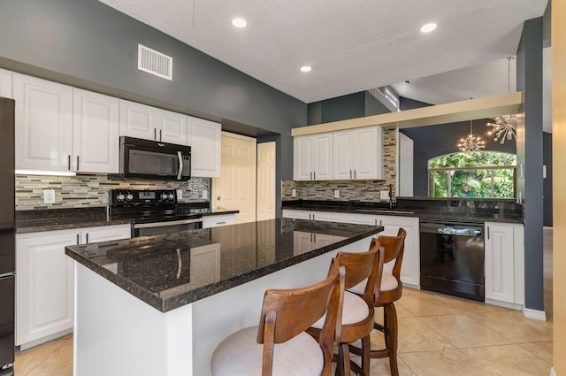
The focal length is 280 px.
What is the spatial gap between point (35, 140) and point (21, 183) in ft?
1.51

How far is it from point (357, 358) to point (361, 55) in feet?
10.2

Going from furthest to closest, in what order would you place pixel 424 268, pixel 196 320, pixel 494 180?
1. pixel 494 180
2. pixel 424 268
3. pixel 196 320

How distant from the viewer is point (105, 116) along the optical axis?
2.66m

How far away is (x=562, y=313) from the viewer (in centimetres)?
144

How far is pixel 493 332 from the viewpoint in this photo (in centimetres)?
236

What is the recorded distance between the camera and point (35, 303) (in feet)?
6.70

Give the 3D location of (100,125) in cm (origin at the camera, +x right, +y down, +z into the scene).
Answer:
(-173, -60, 263)

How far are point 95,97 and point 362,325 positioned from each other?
289 centimetres

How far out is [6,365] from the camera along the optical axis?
1.76 meters

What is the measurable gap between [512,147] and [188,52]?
898cm

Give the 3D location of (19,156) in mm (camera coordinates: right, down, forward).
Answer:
(-2042, -246, 2141)

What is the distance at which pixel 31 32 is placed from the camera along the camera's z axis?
2.06 m

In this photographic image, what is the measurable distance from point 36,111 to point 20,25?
2.02 ft

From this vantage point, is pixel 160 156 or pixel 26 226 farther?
pixel 160 156

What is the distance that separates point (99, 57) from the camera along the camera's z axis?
7.88 feet

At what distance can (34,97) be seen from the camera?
87.4 inches

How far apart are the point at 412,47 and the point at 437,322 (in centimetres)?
284

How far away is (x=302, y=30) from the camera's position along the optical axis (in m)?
2.78

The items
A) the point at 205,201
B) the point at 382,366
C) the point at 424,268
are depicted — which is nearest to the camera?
the point at 382,366

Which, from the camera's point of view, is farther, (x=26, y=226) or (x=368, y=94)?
(x=368, y=94)

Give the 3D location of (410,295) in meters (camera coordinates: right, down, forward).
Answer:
(1.47, 1.23, 3.19)

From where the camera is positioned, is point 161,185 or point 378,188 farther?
point 378,188
